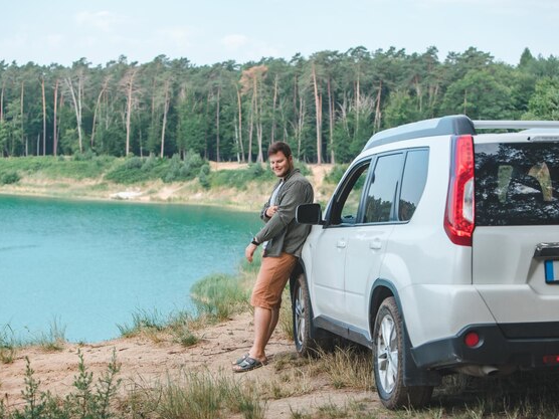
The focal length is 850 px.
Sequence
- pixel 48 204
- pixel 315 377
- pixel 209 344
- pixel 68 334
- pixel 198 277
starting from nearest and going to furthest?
pixel 315 377, pixel 209 344, pixel 68 334, pixel 198 277, pixel 48 204

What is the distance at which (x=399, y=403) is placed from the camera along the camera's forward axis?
18.2 ft

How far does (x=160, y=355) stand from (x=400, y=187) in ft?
15.2

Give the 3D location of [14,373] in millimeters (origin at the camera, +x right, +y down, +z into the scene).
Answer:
(-2811, 1739, 9004)

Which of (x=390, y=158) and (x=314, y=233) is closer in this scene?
(x=390, y=158)

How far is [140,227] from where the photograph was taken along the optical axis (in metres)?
53.8

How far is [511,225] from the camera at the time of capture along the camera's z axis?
4.75 meters

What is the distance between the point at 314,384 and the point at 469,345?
98.1 inches

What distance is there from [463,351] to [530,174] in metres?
1.09

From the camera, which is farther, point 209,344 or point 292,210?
point 209,344

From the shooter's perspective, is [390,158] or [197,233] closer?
[390,158]

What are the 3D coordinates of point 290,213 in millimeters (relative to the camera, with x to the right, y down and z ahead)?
(97, 37, 7789)

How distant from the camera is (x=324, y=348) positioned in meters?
8.03

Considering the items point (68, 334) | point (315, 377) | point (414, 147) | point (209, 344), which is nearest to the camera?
point (414, 147)

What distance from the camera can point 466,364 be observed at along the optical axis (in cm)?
487

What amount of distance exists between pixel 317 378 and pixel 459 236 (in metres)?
2.96

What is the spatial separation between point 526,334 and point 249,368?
3732mm

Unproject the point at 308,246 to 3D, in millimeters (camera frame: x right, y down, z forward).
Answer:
(262, 340, 7766)

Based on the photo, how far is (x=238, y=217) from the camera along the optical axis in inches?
2542

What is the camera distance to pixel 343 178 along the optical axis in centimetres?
723

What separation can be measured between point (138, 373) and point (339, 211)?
245cm

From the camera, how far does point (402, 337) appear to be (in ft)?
17.4

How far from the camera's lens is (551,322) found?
15.5 feet
